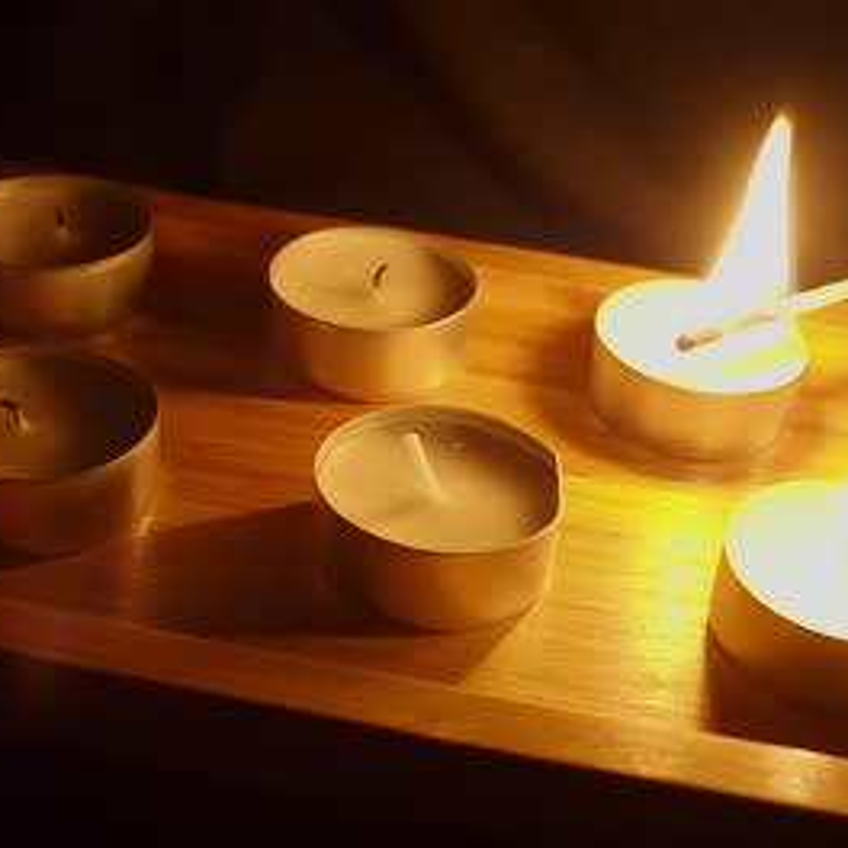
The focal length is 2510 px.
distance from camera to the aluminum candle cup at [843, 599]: 0.381 metres
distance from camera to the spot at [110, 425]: 0.401 metres
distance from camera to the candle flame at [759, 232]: 0.433 metres
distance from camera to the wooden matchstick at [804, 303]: 0.424 metres
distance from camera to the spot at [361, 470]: 0.395 metres
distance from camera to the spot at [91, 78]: 0.538 metres
